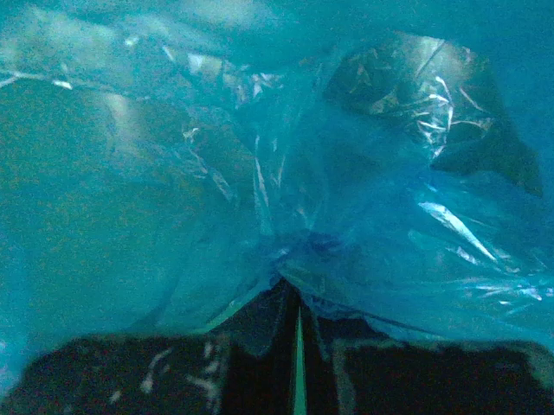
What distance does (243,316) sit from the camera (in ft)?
0.29

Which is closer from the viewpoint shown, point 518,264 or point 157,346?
point 157,346

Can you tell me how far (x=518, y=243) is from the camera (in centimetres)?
12.3

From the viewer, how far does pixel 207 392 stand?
0.103 feet

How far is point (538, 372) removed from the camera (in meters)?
0.03

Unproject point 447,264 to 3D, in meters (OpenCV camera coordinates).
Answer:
(0.059, 0.020, 0.125)

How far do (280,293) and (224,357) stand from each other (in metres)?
0.07

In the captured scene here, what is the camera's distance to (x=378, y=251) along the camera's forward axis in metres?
0.13

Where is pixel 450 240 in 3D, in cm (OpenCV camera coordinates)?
(6.0, 1.2, 12.5)

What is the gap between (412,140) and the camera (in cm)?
12.3

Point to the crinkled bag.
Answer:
(376, 199)

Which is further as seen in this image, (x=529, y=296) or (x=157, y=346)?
(x=529, y=296)

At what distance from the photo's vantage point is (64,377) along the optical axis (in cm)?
3.2

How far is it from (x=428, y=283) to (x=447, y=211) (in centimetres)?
2.6

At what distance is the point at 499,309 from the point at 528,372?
0.366 ft

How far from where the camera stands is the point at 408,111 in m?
0.12
